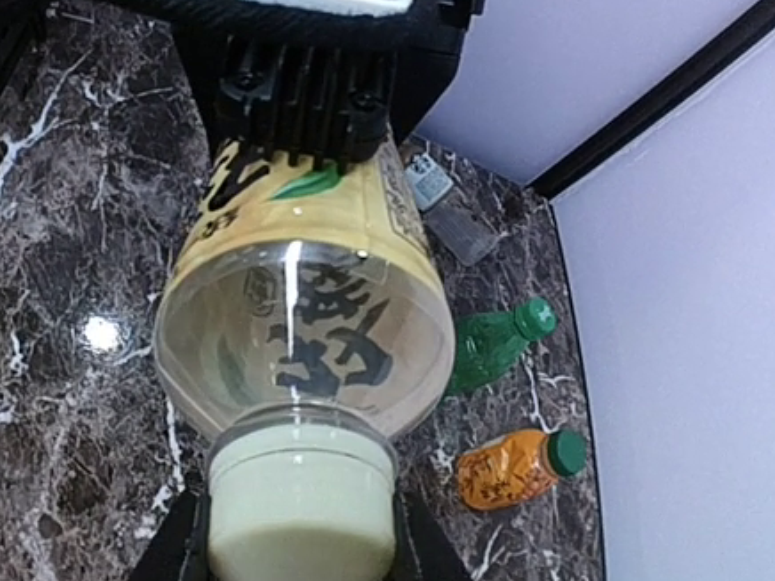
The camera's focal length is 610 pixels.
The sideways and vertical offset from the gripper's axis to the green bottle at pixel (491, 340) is 5.9 inches right and 8.0 inches down.
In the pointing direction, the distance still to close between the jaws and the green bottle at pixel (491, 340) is 12.2 inches.
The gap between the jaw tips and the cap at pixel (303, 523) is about 0.8 inches.
